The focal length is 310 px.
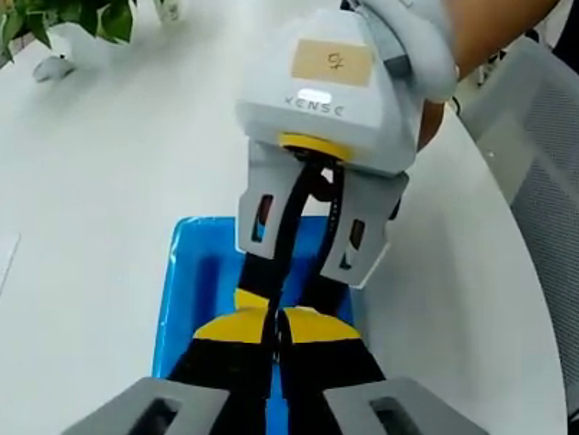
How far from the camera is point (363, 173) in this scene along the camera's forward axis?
0.144m

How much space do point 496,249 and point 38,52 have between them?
3.783ft

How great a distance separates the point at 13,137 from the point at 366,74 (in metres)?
0.578

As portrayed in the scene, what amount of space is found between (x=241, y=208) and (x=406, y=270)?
0.164 metres

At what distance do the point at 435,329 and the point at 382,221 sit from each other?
139 millimetres

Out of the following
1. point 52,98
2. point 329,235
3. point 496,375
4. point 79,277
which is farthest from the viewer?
point 52,98

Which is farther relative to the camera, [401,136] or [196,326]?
[196,326]

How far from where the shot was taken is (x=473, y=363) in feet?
0.652

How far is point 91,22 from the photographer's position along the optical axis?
32.8 centimetres

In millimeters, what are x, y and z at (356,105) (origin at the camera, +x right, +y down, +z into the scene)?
(20, -32, 82)

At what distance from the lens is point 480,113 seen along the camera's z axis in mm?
352

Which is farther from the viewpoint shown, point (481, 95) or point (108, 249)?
point (481, 95)

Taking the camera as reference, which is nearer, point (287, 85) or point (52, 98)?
point (287, 85)

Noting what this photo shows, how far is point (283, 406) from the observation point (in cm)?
18.7

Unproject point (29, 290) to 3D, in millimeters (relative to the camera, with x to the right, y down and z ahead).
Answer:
(-259, 88, 219)

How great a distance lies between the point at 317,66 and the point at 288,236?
98mm

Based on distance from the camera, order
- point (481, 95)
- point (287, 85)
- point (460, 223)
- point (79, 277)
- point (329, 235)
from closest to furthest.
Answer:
point (287, 85), point (329, 235), point (79, 277), point (460, 223), point (481, 95)

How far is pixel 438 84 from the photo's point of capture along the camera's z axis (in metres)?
0.084

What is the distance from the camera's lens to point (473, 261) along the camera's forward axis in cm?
25.3

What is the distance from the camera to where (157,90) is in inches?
15.96

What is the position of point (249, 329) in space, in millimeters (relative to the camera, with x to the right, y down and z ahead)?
(-13, 38, 97)

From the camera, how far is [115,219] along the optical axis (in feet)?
0.900

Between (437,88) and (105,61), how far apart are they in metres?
0.645
